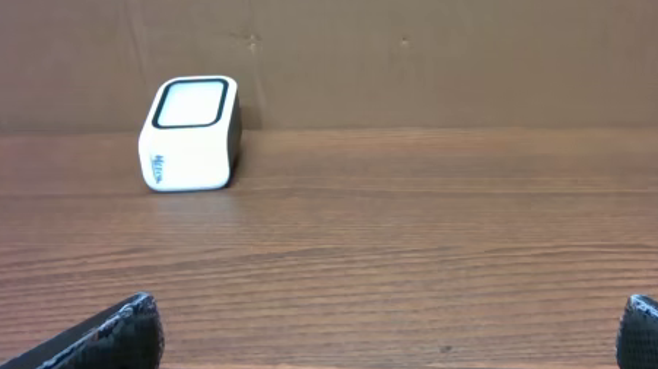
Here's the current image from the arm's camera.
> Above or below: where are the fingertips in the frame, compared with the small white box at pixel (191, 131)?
below
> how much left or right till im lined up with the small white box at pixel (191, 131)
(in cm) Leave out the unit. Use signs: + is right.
-20.3
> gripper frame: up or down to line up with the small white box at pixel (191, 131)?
down
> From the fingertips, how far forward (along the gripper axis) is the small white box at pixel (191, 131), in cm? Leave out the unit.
37.5
